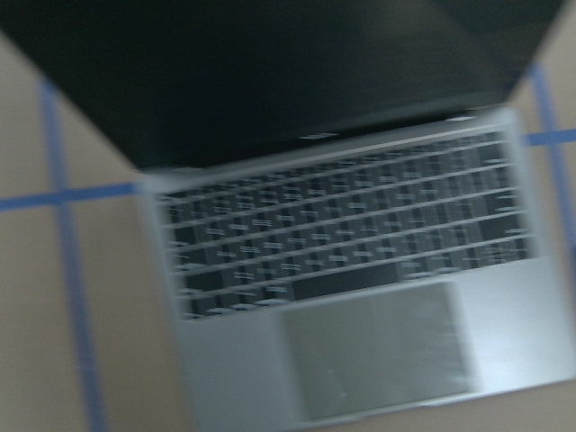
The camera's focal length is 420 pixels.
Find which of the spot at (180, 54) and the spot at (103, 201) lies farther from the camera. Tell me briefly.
The spot at (103, 201) is the more distant one.
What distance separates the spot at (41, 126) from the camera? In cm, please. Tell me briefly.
36.4 cm from the camera.
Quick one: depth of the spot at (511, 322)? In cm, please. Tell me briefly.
Estimated at 31.8 cm.
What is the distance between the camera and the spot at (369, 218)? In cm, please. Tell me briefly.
About 32.3 cm from the camera.
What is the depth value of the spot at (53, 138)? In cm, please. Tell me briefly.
The depth is 36.3 cm.
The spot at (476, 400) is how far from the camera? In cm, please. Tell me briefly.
Depth: 32.4 cm.
